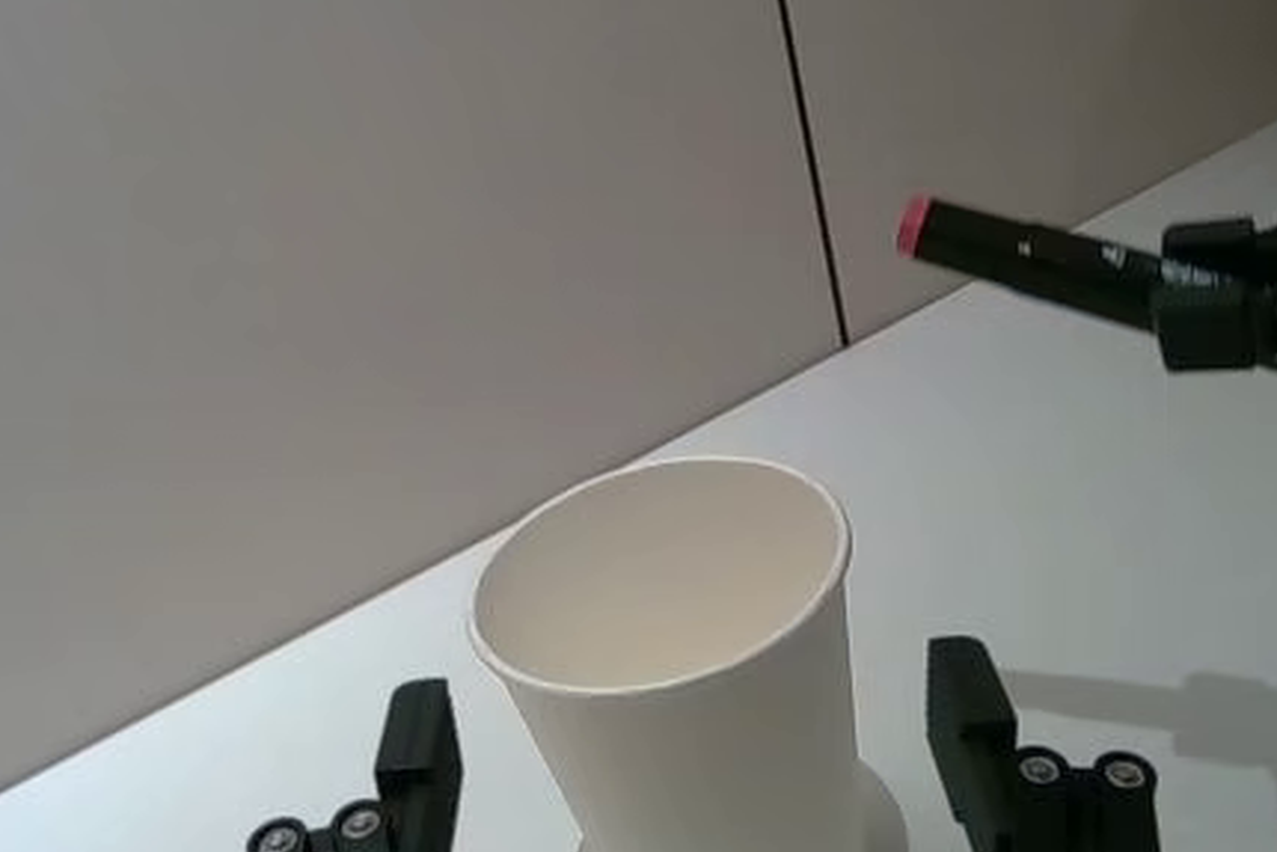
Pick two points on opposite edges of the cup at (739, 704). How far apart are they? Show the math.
Real size ≈ 7.0 cm
Edges: (535, 741), (851, 685)
Size in the image = √((851 − 535)² + (741 − 685)²) = 321 px
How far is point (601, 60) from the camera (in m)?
0.49
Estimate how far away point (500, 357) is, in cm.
48.9
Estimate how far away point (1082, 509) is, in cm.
43.0
